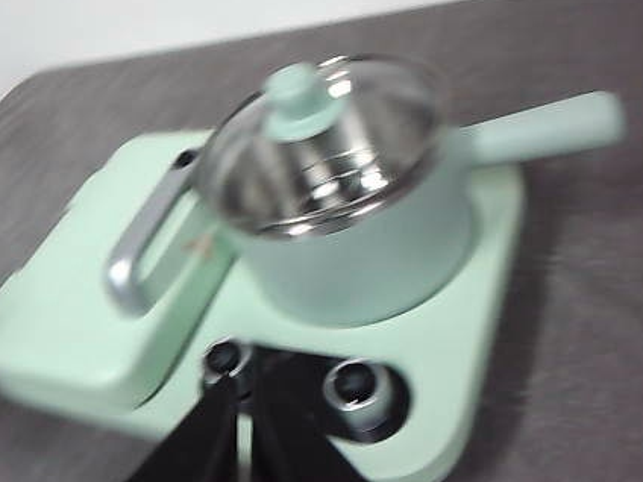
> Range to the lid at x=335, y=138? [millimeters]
Roughly 392 mm
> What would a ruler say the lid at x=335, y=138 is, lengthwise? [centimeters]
Roughly 14.8 cm
